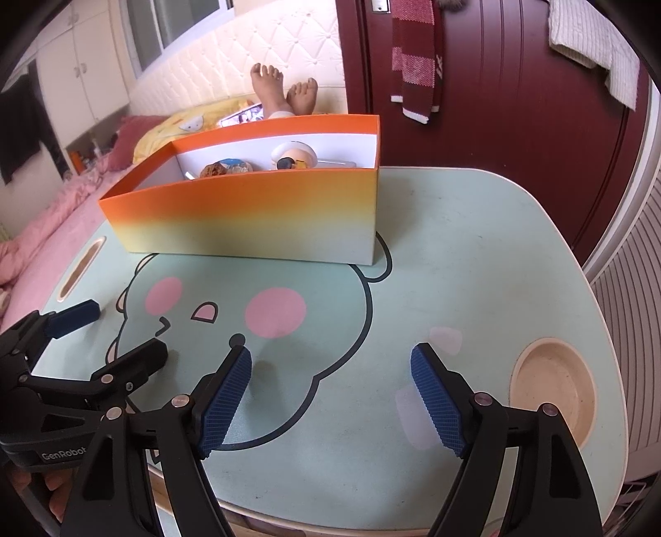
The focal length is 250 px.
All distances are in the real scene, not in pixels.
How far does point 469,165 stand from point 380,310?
1.998 feet

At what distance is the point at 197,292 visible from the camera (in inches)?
6.24

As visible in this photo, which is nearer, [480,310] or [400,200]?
[480,310]

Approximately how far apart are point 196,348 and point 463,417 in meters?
0.14

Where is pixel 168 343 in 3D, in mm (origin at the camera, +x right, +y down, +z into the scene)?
(-101, 39, 134)

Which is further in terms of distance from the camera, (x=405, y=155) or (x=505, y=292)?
(x=405, y=155)

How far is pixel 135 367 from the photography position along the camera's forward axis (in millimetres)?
97

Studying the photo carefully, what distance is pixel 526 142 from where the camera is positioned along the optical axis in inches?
15.66

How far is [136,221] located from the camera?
159 mm

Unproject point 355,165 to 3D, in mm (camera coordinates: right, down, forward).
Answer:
(24, -110, 225)

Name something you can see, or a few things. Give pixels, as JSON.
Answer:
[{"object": "dark red door", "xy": [517, 103]}]

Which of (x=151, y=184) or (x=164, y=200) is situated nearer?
(x=164, y=200)

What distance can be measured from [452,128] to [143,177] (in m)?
0.64

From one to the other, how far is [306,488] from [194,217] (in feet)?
0.55

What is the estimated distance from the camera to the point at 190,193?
132 mm

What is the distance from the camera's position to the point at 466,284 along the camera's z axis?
5.77 inches

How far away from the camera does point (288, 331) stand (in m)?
0.14

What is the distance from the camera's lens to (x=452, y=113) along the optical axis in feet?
1.53
